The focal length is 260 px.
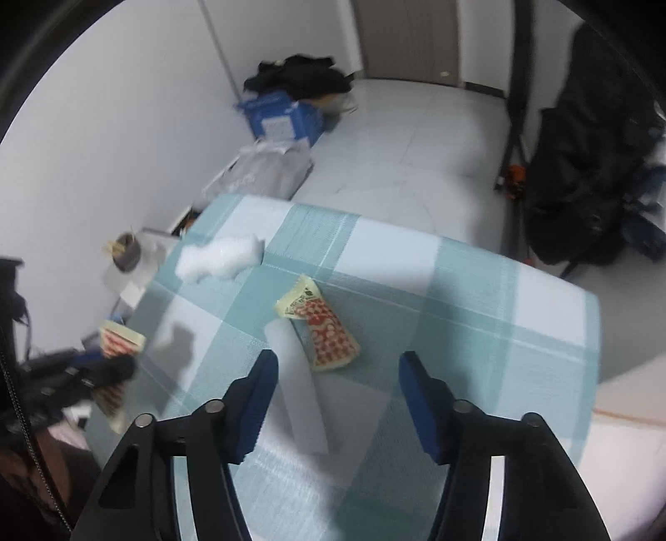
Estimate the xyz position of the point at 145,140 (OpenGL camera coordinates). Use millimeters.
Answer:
(-688, 525, -598)

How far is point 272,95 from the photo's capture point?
2.663 ft

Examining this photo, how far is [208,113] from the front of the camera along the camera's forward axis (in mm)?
784

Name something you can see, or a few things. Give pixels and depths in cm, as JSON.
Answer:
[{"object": "white foam strip", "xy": [299, 395], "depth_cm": 15.6}]

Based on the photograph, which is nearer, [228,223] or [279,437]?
[279,437]

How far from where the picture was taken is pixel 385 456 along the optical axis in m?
0.135

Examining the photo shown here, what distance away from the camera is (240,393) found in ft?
0.261

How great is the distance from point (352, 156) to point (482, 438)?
1126mm

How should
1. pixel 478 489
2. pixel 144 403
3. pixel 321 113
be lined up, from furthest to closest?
pixel 321 113 → pixel 144 403 → pixel 478 489

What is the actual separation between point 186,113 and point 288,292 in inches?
40.10

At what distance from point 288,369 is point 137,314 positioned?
20.3 centimetres

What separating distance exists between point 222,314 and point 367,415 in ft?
0.469

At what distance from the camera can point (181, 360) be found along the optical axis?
190 mm

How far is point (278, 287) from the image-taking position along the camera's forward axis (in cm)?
20.8

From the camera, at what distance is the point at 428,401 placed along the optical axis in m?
0.077

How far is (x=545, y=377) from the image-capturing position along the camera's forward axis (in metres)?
0.131

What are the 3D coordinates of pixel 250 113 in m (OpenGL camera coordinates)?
(-0.416, 0.818, -0.943)

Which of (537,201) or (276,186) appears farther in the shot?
(276,186)
